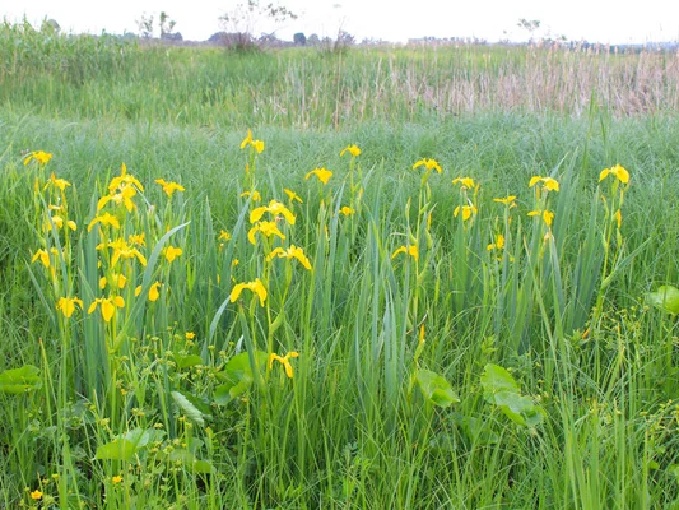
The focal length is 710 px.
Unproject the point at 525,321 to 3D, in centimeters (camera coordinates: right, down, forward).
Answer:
(55, 20, 213)

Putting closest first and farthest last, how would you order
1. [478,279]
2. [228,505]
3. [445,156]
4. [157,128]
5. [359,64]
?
[228,505], [478,279], [445,156], [157,128], [359,64]

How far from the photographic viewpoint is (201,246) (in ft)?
8.09

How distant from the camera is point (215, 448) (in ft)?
5.43

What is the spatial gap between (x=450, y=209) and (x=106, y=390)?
77.1 inches

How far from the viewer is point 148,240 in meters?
1.99

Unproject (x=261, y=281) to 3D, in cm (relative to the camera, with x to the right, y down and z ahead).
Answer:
(-19, 6, 171)

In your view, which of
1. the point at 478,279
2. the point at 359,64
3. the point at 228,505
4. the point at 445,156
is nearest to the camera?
the point at 228,505

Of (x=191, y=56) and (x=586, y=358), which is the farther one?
(x=191, y=56)

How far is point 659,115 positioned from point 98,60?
825 centimetres

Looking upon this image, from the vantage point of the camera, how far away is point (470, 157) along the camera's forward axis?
14.4 feet

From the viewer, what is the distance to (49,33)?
11.2m

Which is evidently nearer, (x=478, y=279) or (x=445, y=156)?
(x=478, y=279)

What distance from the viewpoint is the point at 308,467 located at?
171 centimetres

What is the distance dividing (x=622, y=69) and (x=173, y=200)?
7763 mm

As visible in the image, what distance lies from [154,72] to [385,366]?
975 cm

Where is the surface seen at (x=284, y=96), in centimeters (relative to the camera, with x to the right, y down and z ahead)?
(-66, -191, 856)

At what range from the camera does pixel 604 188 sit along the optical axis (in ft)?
12.0

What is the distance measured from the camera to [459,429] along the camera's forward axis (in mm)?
1819

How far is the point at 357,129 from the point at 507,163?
1624 mm

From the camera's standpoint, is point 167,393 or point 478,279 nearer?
point 167,393

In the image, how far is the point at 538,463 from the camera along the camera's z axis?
1.61 metres

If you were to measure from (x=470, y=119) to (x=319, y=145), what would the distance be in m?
1.41
